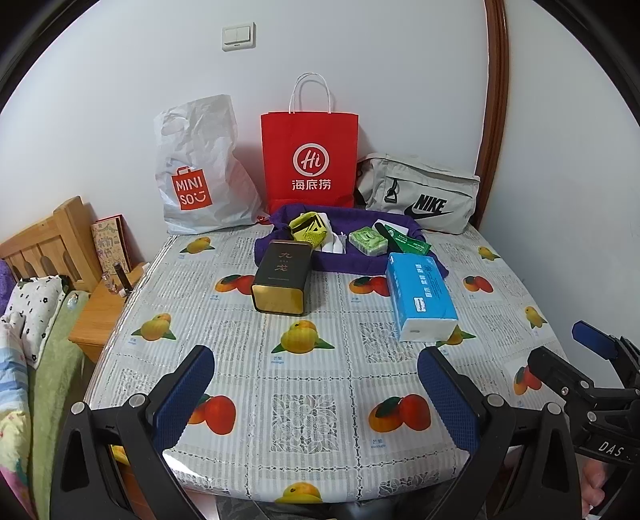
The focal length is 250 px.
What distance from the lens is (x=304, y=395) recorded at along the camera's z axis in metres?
0.284

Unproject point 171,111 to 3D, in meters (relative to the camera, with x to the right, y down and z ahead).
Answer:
(-0.291, -0.333, 0.343)

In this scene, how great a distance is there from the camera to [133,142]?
511 millimetres

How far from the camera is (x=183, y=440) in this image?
0.720 ft

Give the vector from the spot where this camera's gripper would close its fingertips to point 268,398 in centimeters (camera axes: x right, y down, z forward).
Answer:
(-5.9, 11.6, 14.8)

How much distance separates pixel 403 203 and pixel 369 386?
1.519ft

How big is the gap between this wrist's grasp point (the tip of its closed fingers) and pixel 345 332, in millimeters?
242

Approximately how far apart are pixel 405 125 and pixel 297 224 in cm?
46.4

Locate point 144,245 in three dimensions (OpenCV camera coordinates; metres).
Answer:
(-0.637, -0.120, 0.746)

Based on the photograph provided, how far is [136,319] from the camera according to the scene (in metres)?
0.353

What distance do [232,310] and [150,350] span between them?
15.8cm

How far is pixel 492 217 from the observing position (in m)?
0.698

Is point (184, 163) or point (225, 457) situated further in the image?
point (184, 163)

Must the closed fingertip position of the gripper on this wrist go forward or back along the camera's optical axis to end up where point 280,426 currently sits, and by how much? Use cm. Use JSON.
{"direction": "forward", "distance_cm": 12.0}

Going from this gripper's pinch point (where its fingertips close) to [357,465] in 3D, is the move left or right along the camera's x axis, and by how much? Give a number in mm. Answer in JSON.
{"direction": "right", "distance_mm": 47}

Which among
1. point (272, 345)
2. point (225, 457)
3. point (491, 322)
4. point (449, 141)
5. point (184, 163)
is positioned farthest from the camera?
point (449, 141)

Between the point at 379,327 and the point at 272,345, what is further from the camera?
the point at 379,327

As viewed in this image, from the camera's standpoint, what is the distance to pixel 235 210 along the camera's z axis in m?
0.543

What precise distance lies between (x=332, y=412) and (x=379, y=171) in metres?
0.546

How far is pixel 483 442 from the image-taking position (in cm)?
4.6

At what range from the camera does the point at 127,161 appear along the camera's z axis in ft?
1.785

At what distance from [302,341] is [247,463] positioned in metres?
0.190

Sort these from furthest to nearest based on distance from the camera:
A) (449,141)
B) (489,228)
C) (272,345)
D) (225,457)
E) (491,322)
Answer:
(489,228)
(449,141)
(491,322)
(272,345)
(225,457)

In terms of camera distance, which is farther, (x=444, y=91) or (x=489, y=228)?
(x=489, y=228)

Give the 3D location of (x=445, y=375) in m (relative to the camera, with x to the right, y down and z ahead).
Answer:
(0.051, 0.039, 0.083)

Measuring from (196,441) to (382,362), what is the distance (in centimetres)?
26.9

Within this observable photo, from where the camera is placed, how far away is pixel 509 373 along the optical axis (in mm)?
286
